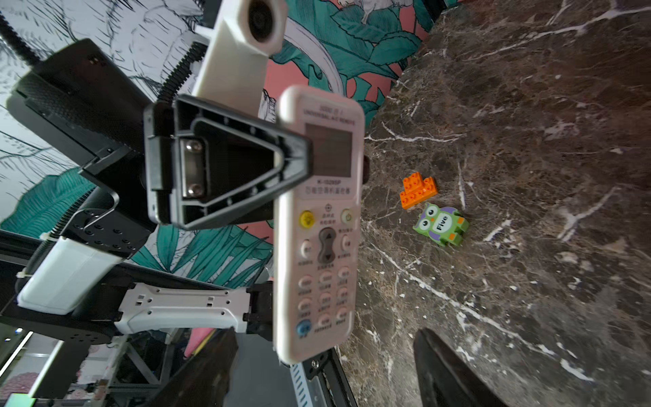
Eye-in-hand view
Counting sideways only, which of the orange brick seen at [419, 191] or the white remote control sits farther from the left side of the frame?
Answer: the orange brick
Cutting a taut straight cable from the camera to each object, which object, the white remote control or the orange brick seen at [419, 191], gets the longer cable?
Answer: the orange brick
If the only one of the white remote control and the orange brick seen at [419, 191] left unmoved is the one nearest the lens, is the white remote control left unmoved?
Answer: yes
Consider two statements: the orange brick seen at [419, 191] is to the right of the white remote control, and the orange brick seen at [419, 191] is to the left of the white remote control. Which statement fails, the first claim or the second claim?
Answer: the second claim
